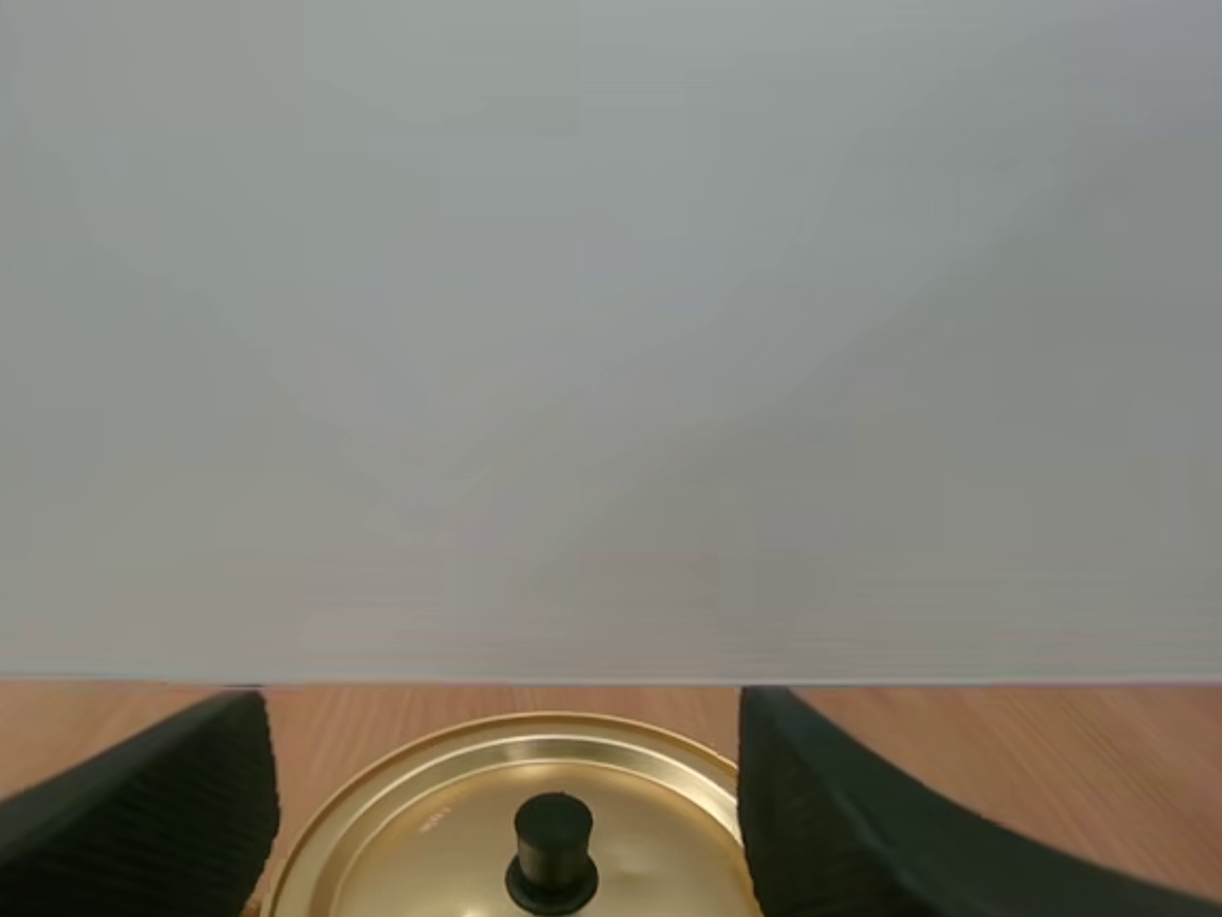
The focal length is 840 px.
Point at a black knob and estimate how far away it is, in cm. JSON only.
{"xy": [553, 875], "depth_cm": 23.4}
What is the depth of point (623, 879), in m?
0.252
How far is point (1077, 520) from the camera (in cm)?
44.3
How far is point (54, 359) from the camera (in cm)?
37.9
